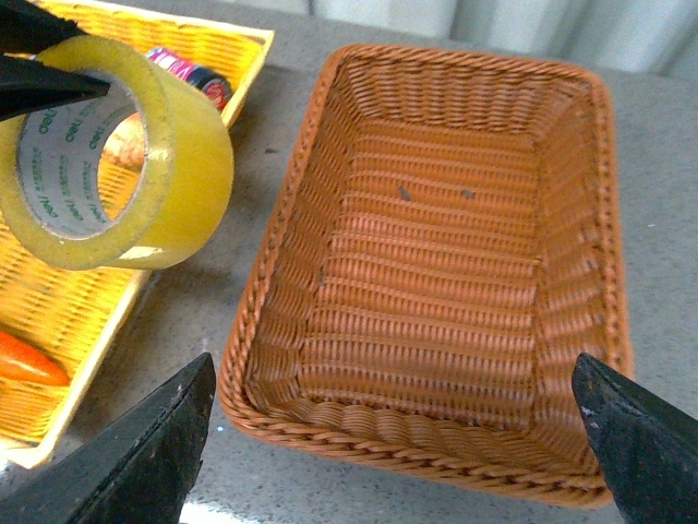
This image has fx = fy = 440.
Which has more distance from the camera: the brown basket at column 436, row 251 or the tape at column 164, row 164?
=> brown basket
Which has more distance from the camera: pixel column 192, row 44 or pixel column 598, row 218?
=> pixel column 192, row 44
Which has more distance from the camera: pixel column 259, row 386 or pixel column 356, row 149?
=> pixel column 356, row 149
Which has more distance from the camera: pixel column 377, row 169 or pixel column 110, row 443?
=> pixel column 377, row 169
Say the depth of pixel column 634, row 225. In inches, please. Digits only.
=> 14.9
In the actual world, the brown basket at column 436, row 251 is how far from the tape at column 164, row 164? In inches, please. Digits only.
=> 8.9
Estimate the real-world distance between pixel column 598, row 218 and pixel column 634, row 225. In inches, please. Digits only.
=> 4.0
